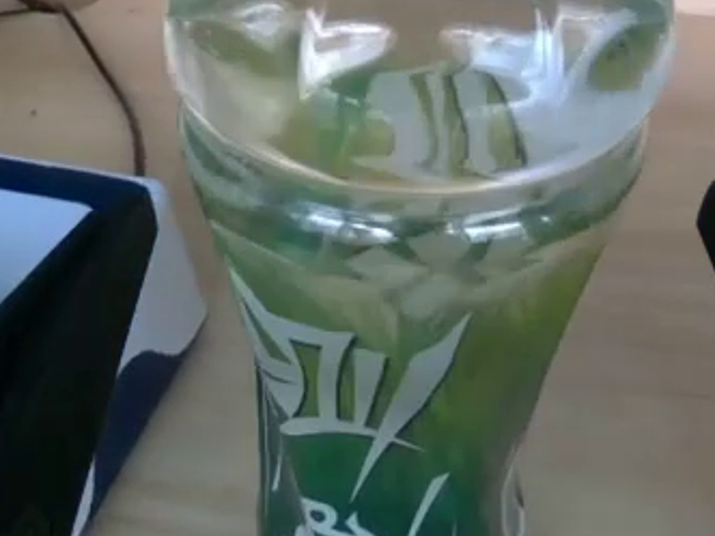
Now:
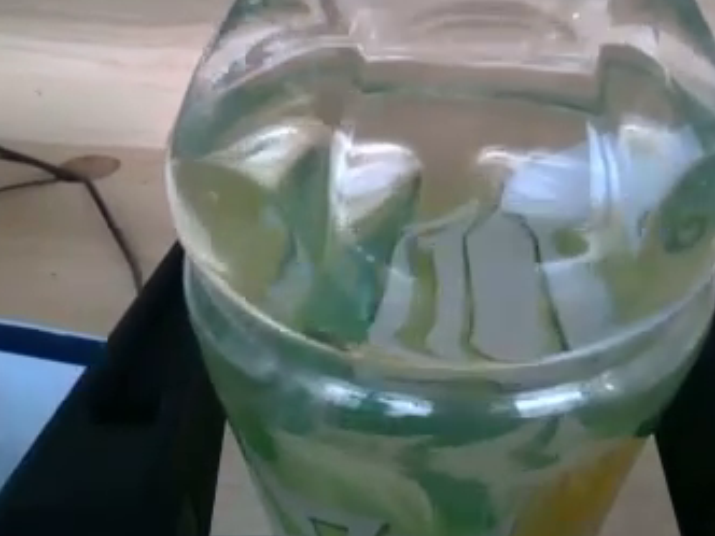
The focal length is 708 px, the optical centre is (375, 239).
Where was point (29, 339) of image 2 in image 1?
[5, 171]
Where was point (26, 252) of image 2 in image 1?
[1, 89]
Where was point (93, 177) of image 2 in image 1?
[72, 8]
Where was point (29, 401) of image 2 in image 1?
[10, 240]
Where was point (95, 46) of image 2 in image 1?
out of view
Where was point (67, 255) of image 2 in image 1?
[47, 92]
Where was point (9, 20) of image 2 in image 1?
out of view
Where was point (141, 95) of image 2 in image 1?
out of view
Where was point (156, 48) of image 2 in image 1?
out of view
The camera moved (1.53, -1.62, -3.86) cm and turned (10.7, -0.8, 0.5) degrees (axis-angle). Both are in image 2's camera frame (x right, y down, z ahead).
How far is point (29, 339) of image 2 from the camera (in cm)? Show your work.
Same point in image 1: (5, 171)
Lens distortion: small
With the camera's turn undone = (5, 171) rotated by (-10.7, 0.8, -0.5) degrees = (18, 307)
Shift in y = 307 - 339 = -32 px
Pixels from centre = 307 - 239 = 68 px
Depth = (focal length × move down - pixels from centre × move ahead) / shift = (708 × (-1.62) - 68 × (-3.86)) / (-32) = (-1146.96 - (-262.48)) / (-32) = -884.48 / (-32) = 27.6 cm
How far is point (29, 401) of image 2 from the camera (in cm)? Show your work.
Same point in image 1: (10, 240)
Lens distortion: small
With the camera's turn undone = (10, 240) rotated by (-10.7, 0.8, -0.5) degrees = (17, 377)
Shift in y = 377 - 401 = -24 px
Pixels from centre = 377 - 239 = 138 px
Depth = (focal length × move down - pixels from centre × move ahead) / shift = (708 × (-1.62) - 138 × (-3.86)) / (-24) = (-1146.96 - (-532.68)) / (-24) = -614.28 / (-24) = 25.6 cm
